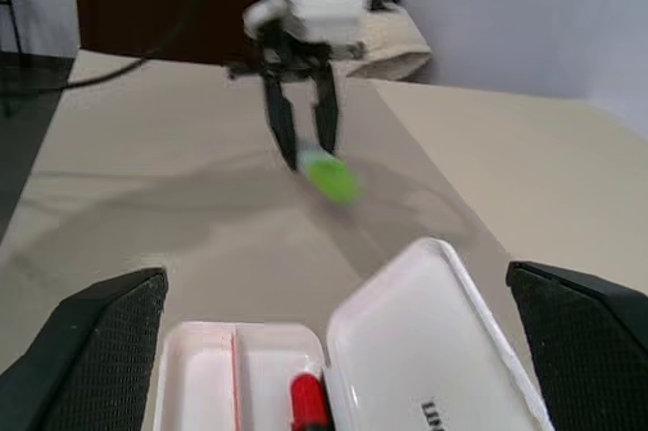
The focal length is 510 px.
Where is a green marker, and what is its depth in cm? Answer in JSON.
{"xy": [326, 172], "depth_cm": 38.0}
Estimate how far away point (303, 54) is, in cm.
34.2
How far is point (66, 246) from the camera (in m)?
0.336
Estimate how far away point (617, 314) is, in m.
0.071
